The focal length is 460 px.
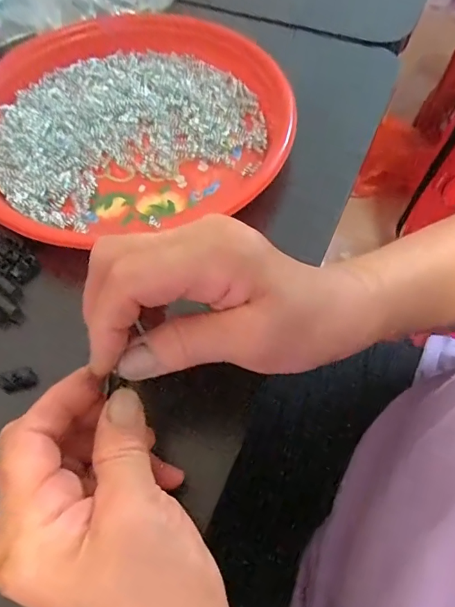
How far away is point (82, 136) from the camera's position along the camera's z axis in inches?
13.85

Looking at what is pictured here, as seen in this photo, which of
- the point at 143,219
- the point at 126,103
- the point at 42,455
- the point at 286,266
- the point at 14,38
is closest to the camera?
the point at 42,455

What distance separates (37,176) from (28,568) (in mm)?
262

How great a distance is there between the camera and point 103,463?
0.18 metres

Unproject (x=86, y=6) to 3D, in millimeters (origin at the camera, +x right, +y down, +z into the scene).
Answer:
(-123, -258, 419)

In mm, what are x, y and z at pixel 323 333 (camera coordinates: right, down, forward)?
(44, 14, 213)

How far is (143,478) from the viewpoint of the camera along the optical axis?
180mm

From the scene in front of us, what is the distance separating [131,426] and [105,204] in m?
0.18

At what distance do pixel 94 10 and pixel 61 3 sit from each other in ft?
0.10

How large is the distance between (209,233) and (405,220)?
105.1 cm

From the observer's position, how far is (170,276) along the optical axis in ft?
0.60

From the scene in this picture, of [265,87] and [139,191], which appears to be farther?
[265,87]

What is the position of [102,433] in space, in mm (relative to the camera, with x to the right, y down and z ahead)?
(-53, 56, 194)

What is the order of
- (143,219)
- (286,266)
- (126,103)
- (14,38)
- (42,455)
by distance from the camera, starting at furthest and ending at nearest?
1. (14,38)
2. (126,103)
3. (143,219)
4. (286,266)
5. (42,455)

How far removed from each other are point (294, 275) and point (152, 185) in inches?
6.85

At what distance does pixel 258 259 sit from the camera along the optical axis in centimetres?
18.6

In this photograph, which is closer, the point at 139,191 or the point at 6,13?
the point at 139,191

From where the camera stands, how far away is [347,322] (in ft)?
0.73

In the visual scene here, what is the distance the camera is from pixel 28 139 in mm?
346

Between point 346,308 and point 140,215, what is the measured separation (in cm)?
16.7

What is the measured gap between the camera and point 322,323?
0.695ft

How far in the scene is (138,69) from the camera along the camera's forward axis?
0.39 metres

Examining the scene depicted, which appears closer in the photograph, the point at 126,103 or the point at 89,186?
the point at 89,186
